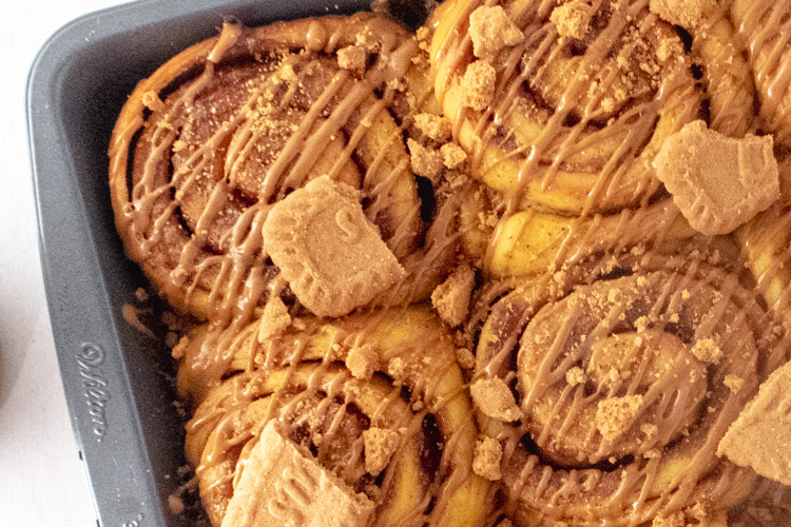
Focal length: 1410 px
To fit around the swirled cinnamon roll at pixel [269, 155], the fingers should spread 84 mm.
